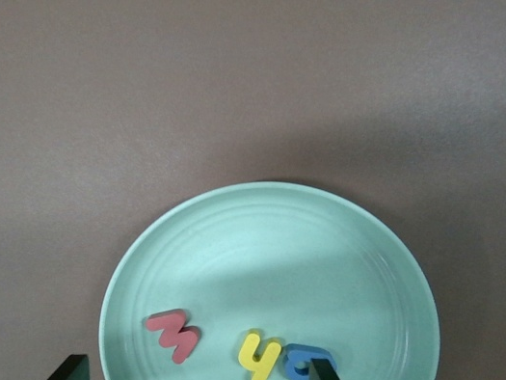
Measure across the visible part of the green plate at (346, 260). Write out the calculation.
Real span ~ 19.5 cm
Edges: (99, 322), (438, 322)
Apparent span = 438 - 99 = 339 px
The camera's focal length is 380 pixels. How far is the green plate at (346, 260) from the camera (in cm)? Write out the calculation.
Depth = focal length * real span / apparent span = 380 * 19.5 / 339 = 21.9 cm
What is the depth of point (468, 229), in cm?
22.7
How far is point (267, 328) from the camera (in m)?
0.24
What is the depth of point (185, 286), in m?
0.24
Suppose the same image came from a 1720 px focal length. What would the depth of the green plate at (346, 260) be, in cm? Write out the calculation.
Depth = focal length * real span / apparent span = 1720 * 19.5 / 339 = 98.9 cm
